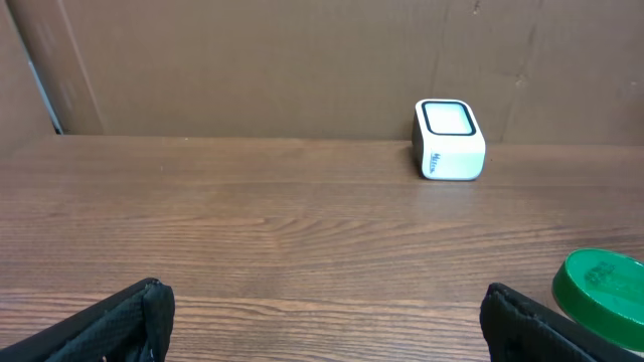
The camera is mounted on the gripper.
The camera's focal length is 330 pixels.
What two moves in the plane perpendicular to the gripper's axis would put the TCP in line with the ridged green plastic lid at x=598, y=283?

The alignment correction needed for the ridged green plastic lid at x=598, y=283 in the end effector's frame is 18.2 centimeters right and 8.1 centimeters down.

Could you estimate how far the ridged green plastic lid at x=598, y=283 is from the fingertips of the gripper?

The fingertips are 21.9 centimeters from the ridged green plastic lid at x=598, y=283.

